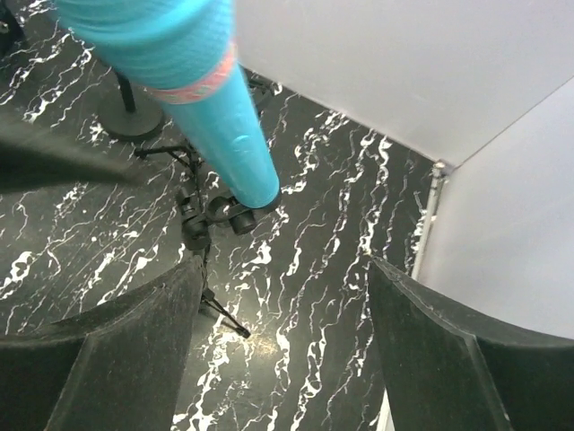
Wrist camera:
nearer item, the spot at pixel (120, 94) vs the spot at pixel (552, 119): The spot at pixel (552, 119).
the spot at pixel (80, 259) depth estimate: 51 centimetres.
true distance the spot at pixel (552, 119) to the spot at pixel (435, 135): 22 centimetres.
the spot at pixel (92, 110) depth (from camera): 61 centimetres.
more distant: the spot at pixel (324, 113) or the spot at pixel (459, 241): The spot at pixel (324, 113).
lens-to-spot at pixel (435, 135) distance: 71 centimetres.
